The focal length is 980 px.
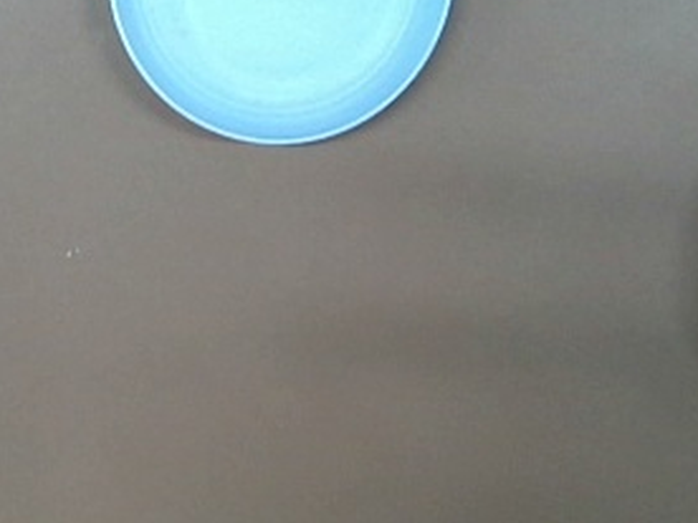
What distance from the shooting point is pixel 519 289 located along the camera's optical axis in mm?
650

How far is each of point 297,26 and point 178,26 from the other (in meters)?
0.071

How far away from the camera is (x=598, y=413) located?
26.62 inches

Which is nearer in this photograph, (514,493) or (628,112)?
(628,112)

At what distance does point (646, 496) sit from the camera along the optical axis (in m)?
0.695

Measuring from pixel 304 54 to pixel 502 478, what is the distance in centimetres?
31.2

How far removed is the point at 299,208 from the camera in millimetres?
620

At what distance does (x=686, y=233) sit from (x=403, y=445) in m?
0.225

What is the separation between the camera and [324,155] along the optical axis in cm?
61.5

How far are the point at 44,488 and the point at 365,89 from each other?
1.115 ft

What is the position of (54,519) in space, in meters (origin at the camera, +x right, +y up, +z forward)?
(-0.202, -0.177, 0.651)

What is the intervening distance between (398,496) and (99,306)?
0.781 feet

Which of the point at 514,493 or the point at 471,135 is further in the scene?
the point at 514,493

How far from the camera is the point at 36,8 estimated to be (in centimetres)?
57.2

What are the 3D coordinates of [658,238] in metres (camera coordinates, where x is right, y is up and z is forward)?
(0.192, 0.015, 0.652)

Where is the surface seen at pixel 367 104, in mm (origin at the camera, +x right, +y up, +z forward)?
(10, 94, 593)

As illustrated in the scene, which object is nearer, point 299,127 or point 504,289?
point 299,127

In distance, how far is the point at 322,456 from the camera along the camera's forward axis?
2.170 ft

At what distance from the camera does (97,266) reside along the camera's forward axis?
61.4 centimetres

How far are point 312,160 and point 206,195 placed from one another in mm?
70

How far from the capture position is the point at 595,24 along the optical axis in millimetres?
616
